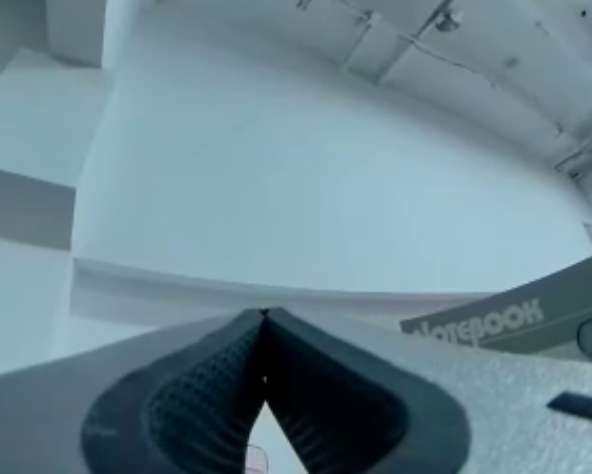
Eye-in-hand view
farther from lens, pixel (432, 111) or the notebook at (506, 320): pixel (432, 111)
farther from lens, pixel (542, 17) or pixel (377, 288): pixel (542, 17)
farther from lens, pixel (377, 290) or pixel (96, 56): pixel (377, 290)
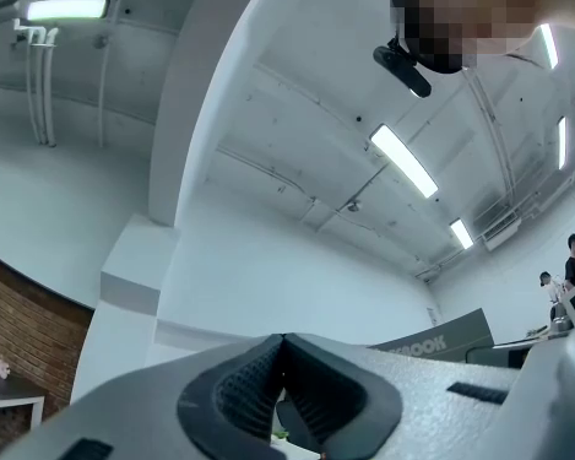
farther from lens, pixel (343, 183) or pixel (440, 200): pixel (440, 200)
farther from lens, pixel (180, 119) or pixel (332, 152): pixel (332, 152)
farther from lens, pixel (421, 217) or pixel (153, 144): pixel (421, 217)
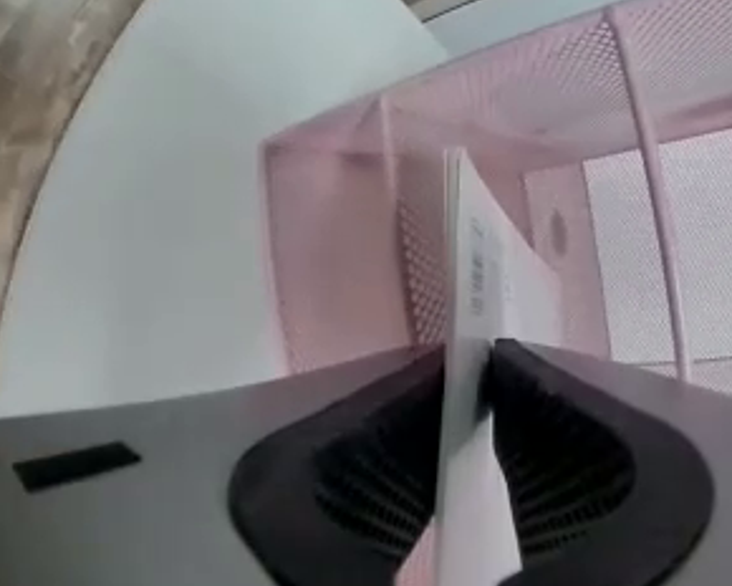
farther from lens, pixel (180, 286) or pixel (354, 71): pixel (354, 71)
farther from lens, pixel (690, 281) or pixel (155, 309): pixel (690, 281)
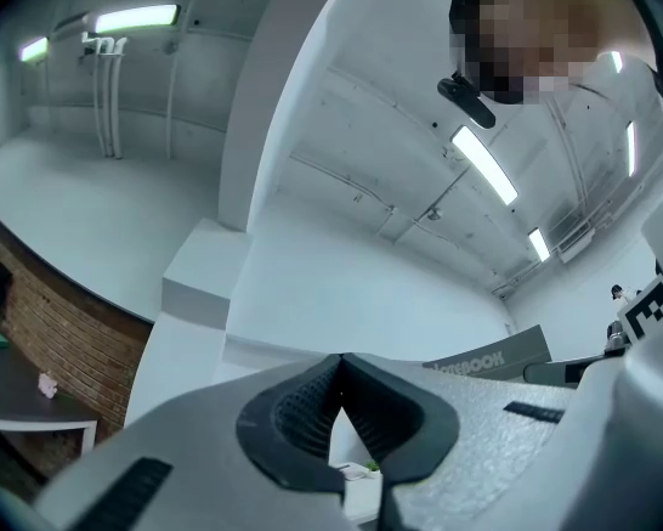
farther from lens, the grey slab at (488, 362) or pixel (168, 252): pixel (168, 252)
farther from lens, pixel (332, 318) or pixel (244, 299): pixel (332, 318)
